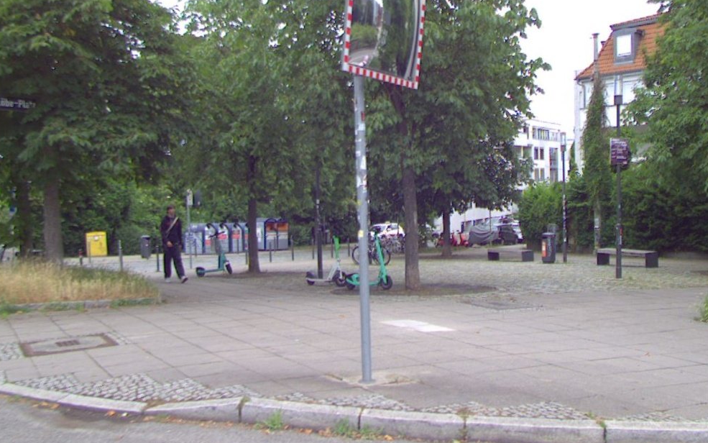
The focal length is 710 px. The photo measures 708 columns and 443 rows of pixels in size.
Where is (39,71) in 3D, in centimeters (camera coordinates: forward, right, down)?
(1075, -471, -216)

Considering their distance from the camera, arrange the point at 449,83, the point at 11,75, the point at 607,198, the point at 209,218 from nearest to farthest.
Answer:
the point at 11,75
the point at 449,83
the point at 607,198
the point at 209,218

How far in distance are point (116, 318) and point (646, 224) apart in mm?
24973

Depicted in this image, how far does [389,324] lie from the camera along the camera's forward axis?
852 centimetres

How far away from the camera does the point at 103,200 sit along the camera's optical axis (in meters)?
38.6

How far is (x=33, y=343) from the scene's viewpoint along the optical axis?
7.70 meters

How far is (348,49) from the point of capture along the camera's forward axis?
506 cm

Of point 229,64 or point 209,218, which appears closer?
point 229,64

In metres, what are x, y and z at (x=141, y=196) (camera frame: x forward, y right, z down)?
(42.19, -12.53, -1.42)

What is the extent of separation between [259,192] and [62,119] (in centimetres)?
1295

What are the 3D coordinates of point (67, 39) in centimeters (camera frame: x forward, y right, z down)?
(991, -395, -243)

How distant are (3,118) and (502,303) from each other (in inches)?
334

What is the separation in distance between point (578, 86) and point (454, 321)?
42462 mm

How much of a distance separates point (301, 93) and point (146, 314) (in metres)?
4.65

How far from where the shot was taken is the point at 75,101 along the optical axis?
35.3 feet

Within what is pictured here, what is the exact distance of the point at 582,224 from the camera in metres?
32.6

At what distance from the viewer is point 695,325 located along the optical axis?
899cm

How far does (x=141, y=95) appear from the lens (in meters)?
11.3

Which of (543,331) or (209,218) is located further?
(209,218)

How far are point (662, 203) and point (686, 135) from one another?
30.5 feet

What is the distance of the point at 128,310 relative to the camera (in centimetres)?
1022

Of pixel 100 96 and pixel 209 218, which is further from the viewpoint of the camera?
pixel 209 218

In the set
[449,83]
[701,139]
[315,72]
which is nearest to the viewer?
[315,72]
